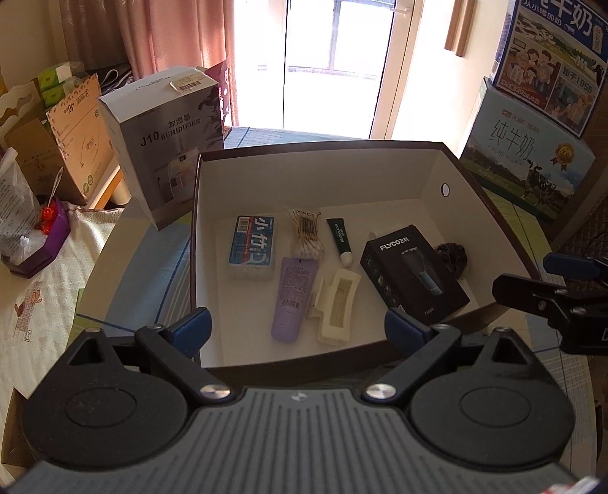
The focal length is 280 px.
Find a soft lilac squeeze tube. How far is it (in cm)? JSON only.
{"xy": [293, 296], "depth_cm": 30.7}
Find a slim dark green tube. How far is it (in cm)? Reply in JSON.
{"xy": [340, 241], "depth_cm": 37.6}
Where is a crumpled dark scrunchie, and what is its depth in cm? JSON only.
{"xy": [452, 255], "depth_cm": 34.2}
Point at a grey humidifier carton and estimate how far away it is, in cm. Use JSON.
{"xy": [167, 141], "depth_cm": 30.1}
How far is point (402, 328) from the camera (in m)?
0.114
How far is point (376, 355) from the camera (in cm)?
22.3
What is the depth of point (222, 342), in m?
0.288
